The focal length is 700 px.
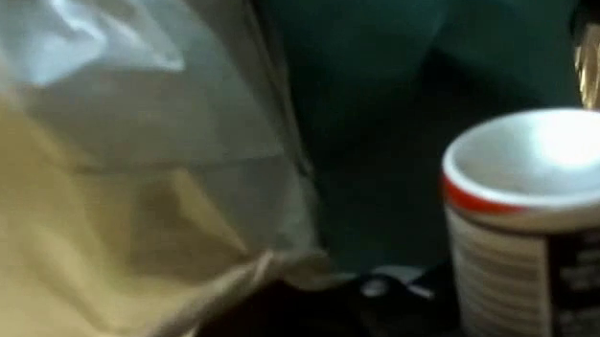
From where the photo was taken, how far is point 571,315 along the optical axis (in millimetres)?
99

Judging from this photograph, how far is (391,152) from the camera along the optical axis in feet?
0.568

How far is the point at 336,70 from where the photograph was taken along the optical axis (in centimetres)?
16.3

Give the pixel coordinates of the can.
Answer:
(556, 166)

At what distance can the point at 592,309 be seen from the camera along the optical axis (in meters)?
0.099

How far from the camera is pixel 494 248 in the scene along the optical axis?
3.96 inches

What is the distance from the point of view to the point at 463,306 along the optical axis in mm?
110

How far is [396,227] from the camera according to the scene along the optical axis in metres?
0.174
